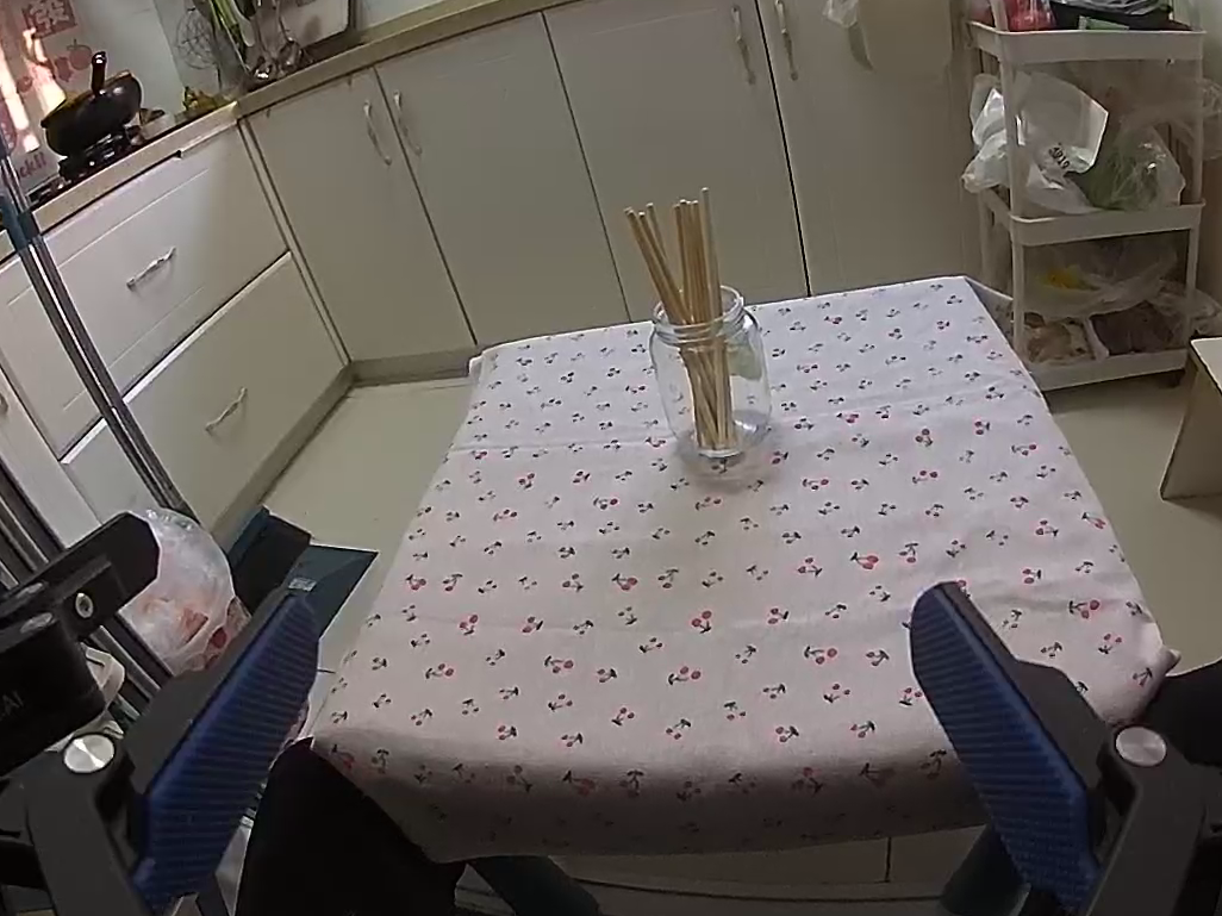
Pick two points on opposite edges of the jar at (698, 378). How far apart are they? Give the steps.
Physical size ≈ 8.3 cm
Endpoints: (657, 388), (764, 364)
Apparent size = √((764 - 657)² + (388 - 364)²) = 110 px
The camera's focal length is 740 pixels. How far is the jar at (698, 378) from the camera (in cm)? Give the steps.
Distance = focal length × physical size / apparent size = 740 × 8.3 / 110 = 55.8 cm
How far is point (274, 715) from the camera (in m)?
0.097
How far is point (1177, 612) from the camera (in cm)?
71.5
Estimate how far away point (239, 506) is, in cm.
139.5
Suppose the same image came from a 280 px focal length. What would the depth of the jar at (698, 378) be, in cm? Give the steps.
Distance = focal length × physical size / apparent size = 280 × 8.3 / 110 = 21.1 cm
